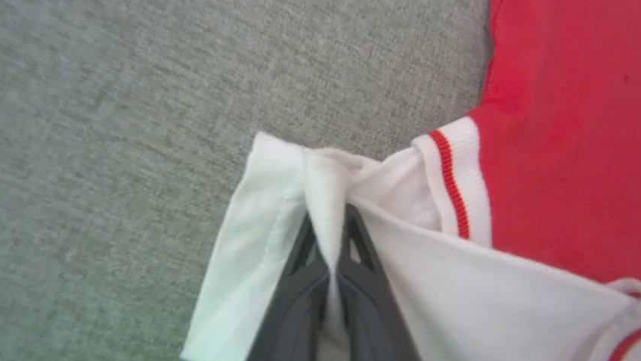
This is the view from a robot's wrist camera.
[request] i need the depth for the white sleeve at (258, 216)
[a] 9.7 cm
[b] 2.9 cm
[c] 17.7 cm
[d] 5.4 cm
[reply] a
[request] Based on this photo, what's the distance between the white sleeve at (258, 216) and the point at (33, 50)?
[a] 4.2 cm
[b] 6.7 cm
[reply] b
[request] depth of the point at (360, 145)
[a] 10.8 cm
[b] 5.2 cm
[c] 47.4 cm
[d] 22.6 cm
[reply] a
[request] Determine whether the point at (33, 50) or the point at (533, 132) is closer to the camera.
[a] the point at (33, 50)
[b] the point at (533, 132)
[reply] a
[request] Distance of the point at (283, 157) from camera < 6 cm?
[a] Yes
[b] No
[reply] b
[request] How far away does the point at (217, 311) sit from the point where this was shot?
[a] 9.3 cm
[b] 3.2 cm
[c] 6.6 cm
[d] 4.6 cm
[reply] a
